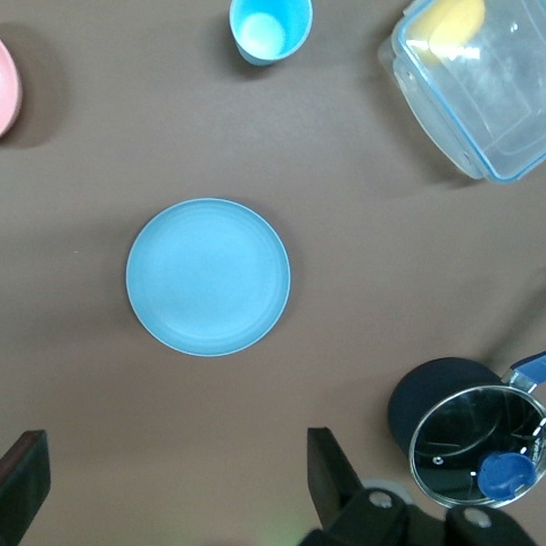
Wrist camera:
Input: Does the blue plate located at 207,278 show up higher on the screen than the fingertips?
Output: Yes
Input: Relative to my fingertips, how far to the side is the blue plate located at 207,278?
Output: Right by 13 millimetres
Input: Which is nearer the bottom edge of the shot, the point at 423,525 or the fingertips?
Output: The point at 423,525
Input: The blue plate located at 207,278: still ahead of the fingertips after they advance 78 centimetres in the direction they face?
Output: No
